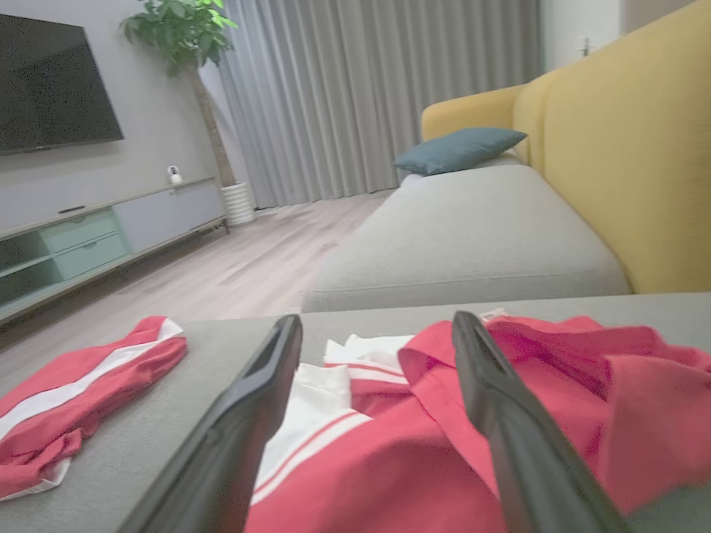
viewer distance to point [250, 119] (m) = 4.0
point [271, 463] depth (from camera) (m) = 0.2
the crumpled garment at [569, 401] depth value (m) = 0.2
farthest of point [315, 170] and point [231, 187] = point [315, 170]
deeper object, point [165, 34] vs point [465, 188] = point [165, 34]
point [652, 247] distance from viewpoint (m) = 0.5
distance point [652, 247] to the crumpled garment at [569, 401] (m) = 0.4
